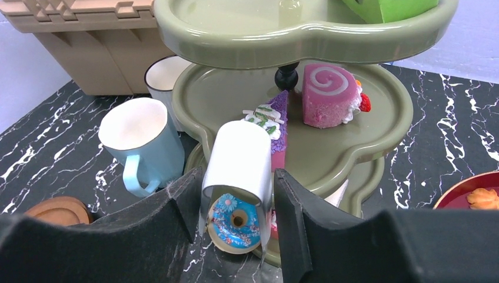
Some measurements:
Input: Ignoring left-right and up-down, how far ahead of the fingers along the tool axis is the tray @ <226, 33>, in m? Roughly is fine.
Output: 0.04 meters
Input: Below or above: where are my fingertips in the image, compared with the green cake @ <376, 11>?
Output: Below
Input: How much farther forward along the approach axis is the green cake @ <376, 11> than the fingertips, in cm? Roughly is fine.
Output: 5 centimeters
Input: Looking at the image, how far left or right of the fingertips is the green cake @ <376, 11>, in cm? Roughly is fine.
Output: Right: 7 centimeters
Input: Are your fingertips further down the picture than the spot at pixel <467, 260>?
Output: No
